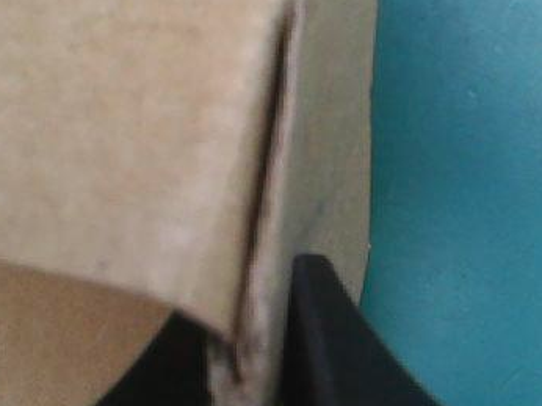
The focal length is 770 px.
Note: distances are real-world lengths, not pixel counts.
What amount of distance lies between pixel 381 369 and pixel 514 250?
0.17 meters

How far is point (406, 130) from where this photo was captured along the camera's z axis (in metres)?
0.25

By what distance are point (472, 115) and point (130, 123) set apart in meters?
0.18

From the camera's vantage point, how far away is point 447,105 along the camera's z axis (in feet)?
0.80

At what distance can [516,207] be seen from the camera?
9.67 inches

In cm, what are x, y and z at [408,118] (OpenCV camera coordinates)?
(4.4, -2.7, 24.9)

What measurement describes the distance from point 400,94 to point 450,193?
0.04 metres

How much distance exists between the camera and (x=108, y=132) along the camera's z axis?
7.9 centimetres

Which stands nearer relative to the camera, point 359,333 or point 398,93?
point 359,333

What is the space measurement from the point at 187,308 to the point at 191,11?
0.03 m

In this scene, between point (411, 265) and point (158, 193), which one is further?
point (411, 265)

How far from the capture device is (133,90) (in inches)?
3.20

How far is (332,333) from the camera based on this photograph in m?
0.10

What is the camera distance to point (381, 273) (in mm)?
261

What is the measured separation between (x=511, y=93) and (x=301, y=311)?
0.531 ft

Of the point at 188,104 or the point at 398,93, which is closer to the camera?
the point at 188,104

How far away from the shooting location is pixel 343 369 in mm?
88

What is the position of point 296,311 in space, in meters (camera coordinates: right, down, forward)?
(0.003, 0.014, 0.102)

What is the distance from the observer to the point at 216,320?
7.9 cm

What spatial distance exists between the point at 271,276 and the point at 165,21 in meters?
0.03

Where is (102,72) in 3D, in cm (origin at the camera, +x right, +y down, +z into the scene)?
(-1.8, -1.4, 8.2)
